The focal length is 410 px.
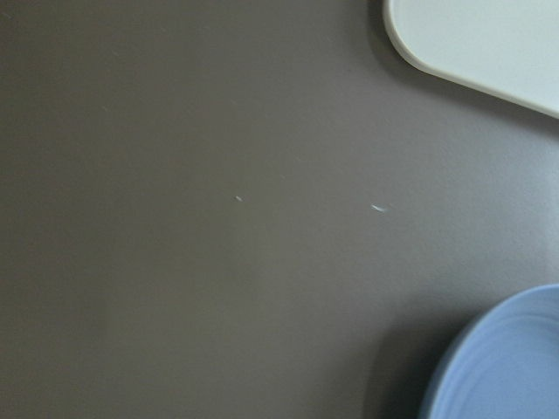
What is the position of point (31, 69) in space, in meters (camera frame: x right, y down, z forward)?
(-0.120, -0.069, 0.195)

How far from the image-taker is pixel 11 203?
184 mm

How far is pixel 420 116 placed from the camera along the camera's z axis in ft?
0.864

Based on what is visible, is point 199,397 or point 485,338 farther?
point 485,338

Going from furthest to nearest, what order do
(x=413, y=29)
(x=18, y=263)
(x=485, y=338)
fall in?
1. (x=413, y=29)
2. (x=485, y=338)
3. (x=18, y=263)

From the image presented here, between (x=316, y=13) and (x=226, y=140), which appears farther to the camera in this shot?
(x=316, y=13)

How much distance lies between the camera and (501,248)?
270mm

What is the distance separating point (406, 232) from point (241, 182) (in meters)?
0.106

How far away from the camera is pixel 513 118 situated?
0.949ft

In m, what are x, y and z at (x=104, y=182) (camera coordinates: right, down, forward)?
(-0.085, -0.014, 0.196)

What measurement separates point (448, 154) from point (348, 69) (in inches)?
3.41

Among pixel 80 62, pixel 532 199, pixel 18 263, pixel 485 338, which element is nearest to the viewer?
pixel 18 263

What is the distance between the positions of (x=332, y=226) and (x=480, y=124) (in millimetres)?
136

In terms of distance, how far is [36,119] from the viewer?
192 mm

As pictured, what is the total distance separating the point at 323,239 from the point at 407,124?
0.096 m

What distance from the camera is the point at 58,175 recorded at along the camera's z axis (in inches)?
7.54

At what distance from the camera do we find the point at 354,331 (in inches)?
8.95

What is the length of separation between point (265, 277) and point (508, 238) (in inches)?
6.81

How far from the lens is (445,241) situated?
0.257m

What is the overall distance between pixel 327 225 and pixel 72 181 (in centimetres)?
13.3

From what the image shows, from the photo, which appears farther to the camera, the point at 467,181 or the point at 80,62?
the point at 467,181

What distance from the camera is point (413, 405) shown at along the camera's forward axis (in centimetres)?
23.2

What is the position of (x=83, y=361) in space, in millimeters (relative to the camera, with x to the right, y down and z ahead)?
(-88, 67, 182)
